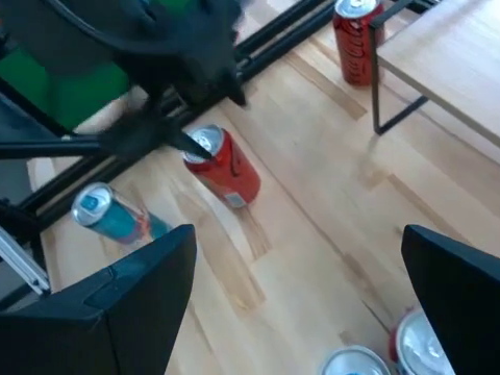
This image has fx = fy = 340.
The red cola can located at [355, 34] is how far from the camera? Answer in a sentence.
The red cola can located at [355, 34] sits about 431 millimetres away.

Relative to the claw's center line in the wrist camera, how far up or down is the red cola can located at [355, 34]? Answer in a sentence.
Go 84 millimetres up.

Say whether the red cola can located at [355, 34] is left of the gripper. Reply YES or NO.
NO.

